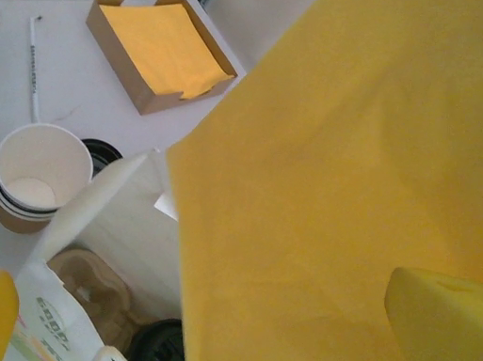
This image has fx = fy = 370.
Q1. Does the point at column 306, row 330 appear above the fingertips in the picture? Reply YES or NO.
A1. NO

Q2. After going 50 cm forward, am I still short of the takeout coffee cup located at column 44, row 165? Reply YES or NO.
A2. NO

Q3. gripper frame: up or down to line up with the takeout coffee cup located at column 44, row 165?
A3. down

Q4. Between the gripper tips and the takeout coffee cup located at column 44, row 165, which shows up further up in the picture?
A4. the takeout coffee cup located at column 44, row 165

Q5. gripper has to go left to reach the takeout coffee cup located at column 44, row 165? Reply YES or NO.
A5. YES

